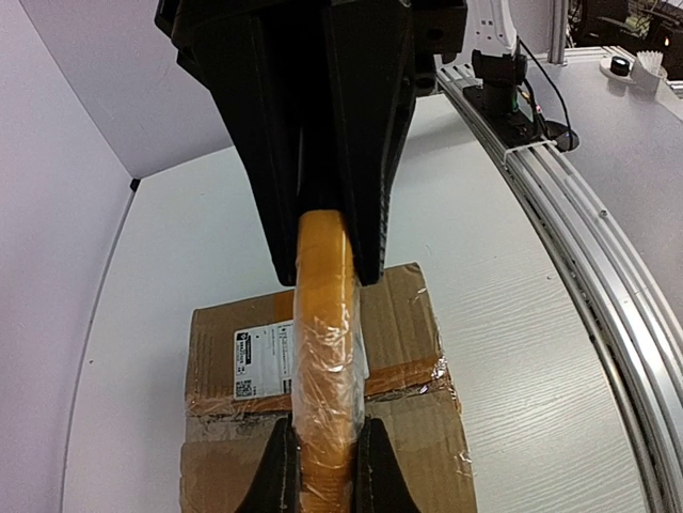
Distance from camera: which is greater, point [354, 406] or point [57, 218]?
point [57, 218]
Distance from camera: which is greater, point [98, 310] or point [175, 393]?
point [98, 310]
Distance from camera: which is greater, point [180, 164] or point [471, 131]?
point [180, 164]
